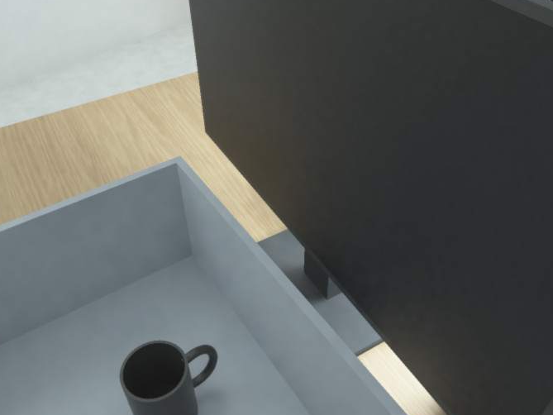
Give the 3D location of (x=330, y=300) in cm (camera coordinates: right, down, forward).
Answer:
(6.9, 12.0, 69.4)

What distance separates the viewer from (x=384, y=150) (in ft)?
1.459

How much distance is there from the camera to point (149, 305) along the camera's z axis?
70.0cm

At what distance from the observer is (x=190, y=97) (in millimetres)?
1081

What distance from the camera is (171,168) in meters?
0.650

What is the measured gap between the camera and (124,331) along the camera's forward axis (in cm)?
67.0

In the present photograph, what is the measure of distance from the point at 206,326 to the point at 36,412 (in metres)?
0.210

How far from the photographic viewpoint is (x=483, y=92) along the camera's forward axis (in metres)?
0.331

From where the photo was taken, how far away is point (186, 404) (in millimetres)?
547

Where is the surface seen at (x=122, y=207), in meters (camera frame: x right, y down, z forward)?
(-0.185, 0.000, 0.642)

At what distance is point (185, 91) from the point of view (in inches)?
43.23

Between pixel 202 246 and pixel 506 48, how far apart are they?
0.475 m

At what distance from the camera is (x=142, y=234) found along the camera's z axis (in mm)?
686

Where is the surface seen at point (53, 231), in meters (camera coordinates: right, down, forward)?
(-0.254, 0.027, 0.605)

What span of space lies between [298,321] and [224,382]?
166mm

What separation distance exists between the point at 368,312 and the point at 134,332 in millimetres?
293
